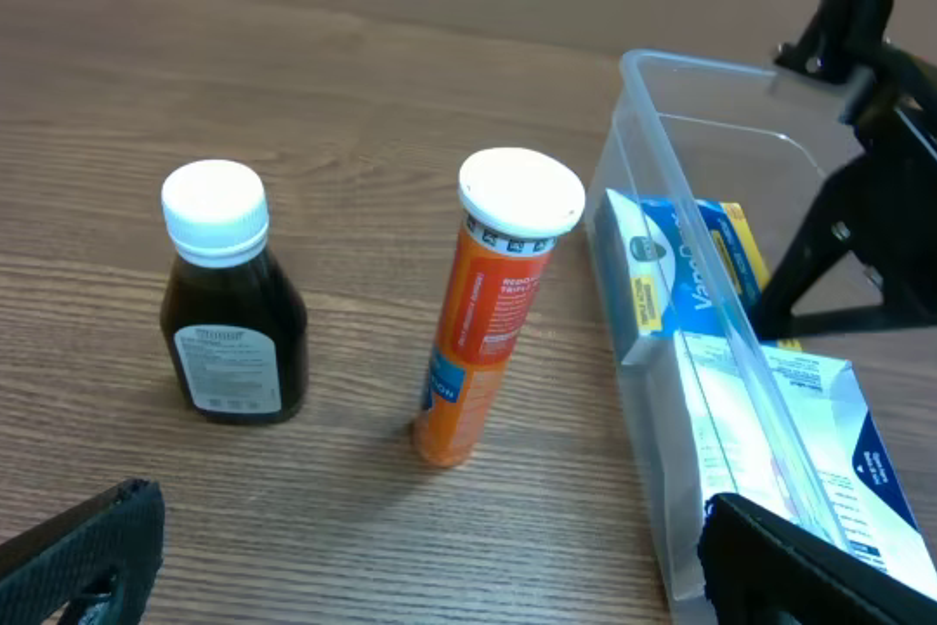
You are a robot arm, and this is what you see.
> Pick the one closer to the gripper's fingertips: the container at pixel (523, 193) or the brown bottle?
The container
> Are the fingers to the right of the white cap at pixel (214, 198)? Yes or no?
Yes
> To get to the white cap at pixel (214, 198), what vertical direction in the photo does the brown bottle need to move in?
Up
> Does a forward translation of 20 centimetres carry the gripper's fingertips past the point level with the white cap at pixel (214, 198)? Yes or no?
Yes
